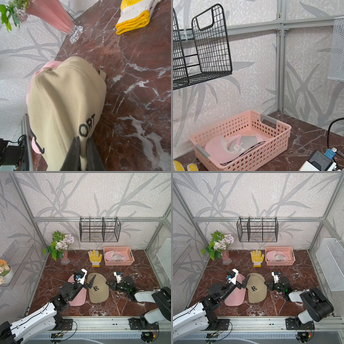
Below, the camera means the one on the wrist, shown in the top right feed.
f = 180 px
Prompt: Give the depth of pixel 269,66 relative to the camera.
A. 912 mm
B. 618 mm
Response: A

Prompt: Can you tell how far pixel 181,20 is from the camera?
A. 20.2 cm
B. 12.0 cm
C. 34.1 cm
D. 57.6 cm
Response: D

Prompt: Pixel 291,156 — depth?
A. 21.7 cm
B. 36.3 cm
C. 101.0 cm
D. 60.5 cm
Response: D

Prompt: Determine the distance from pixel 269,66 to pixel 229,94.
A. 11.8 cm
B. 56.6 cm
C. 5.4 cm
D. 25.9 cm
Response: D

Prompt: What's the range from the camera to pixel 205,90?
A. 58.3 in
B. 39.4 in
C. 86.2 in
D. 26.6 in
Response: D

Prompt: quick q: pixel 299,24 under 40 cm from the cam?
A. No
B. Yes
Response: A

